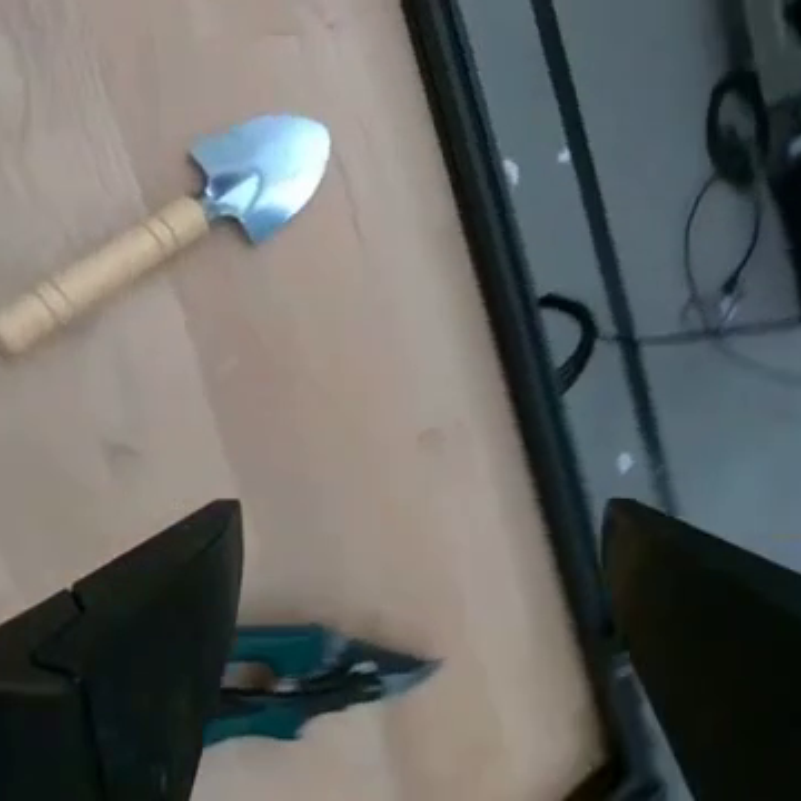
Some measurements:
If a hand at the photo's centre retreats from the wooden handle at 85,285, does it go left or right?
Right.
Which direction, left or right from the camera's perspective, does the wooden handle at 85,285 travel if someone pushes it directly away from the wooden-handled trowel at 263,159?
Left.
If the wooden-handled trowel at 263,159 were slid straight up to the top edge of the photo, would it still be in the right half?
No.
